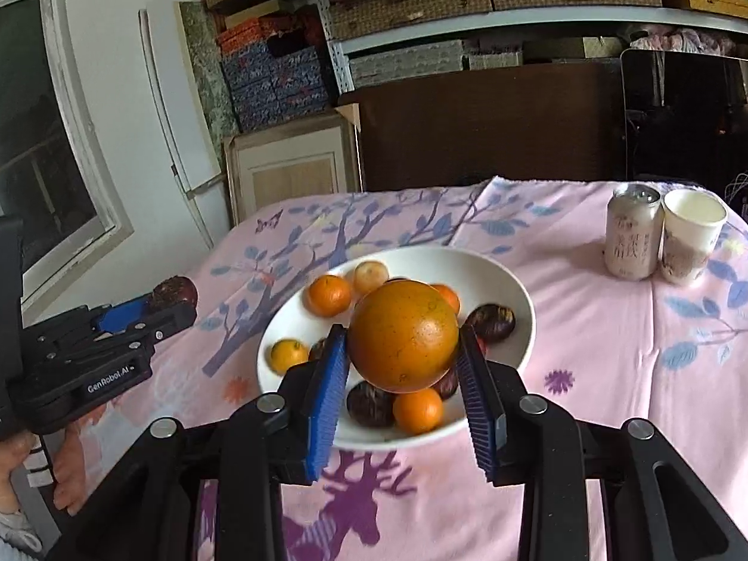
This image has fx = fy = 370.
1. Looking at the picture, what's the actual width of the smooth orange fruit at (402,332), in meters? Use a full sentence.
The smooth orange fruit at (402,332) measures 0.035 m across.
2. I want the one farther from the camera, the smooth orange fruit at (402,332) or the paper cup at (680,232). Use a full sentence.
Between the smooth orange fruit at (402,332) and the paper cup at (680,232), the greater distance from the camera belongs to the paper cup.
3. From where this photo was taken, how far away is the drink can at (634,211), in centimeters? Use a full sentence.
From where the picture was taken, the drink can at (634,211) is about 30.9 cm away.
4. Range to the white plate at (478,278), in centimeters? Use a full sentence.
The estimated depth of the white plate at (478,278) from the camera is 37.6 cm.
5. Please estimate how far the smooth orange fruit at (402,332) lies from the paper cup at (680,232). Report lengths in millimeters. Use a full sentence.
The distance from the smooth orange fruit at (402,332) to the paper cup at (680,232) is 322 mm.
